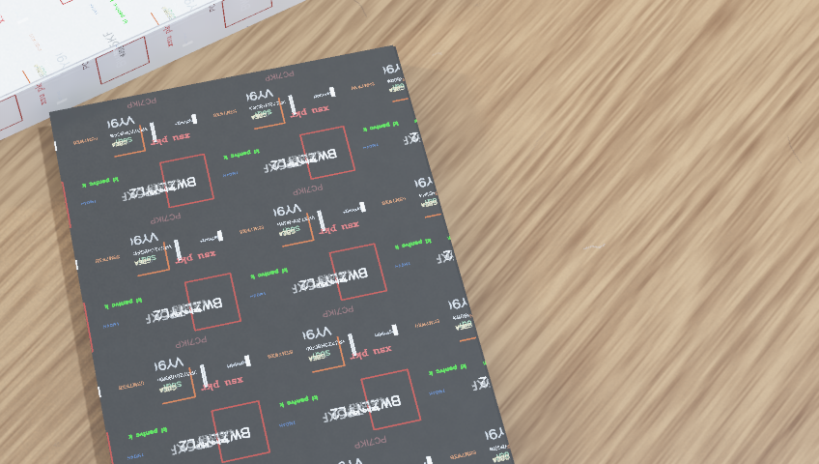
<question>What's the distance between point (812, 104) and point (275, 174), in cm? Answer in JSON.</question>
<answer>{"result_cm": 21.2}</answer>
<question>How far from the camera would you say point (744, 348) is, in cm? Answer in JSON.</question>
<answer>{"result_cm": 81.1}</answer>
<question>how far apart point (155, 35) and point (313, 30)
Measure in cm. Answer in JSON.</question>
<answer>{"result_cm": 6.6}</answer>
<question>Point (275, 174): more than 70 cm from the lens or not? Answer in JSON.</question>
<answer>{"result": true}</answer>
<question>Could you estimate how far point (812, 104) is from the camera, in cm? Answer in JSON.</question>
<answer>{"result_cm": 86.8}</answer>
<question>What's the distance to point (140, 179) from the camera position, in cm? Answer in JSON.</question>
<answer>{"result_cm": 83.8}</answer>
